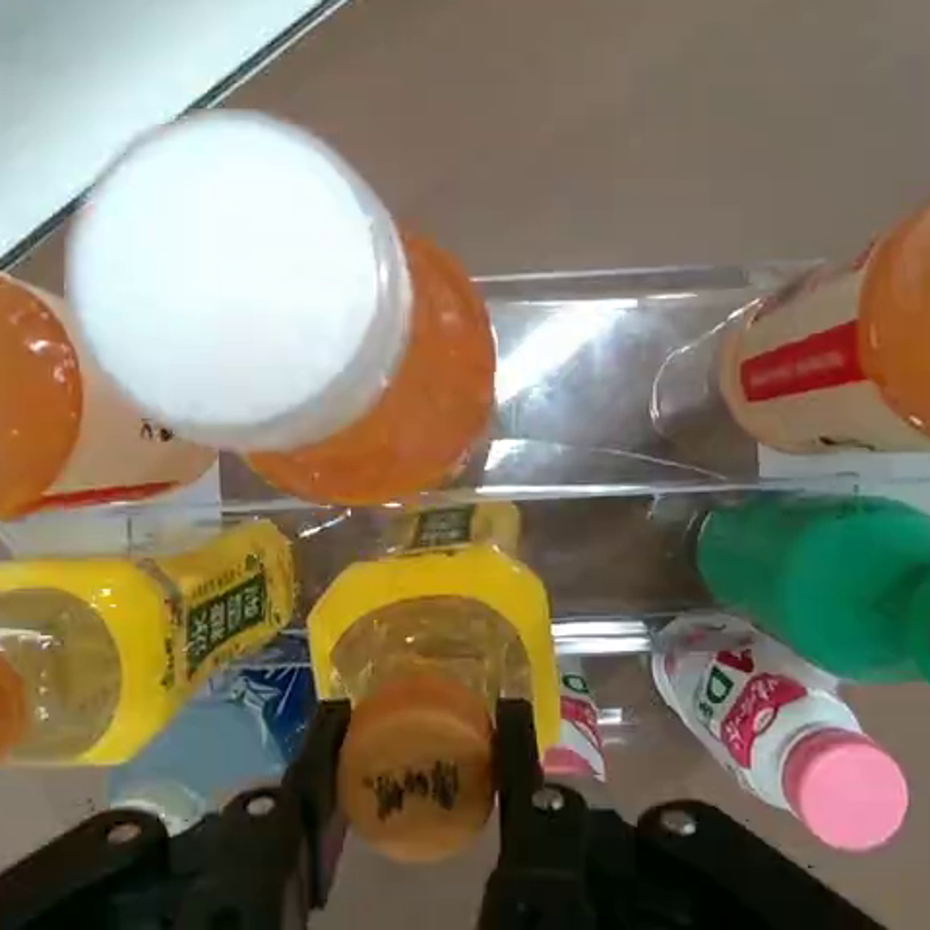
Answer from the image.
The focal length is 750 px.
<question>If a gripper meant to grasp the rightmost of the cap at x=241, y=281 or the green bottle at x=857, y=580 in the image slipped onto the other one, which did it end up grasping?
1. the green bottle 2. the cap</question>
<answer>2</answer>
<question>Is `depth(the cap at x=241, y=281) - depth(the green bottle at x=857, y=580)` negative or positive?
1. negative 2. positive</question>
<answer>1</answer>
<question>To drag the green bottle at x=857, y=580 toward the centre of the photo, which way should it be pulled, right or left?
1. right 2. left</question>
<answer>2</answer>
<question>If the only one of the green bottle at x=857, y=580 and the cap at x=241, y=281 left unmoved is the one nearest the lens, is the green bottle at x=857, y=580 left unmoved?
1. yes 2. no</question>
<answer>2</answer>
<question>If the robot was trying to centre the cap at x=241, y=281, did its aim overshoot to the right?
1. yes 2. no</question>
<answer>1</answer>
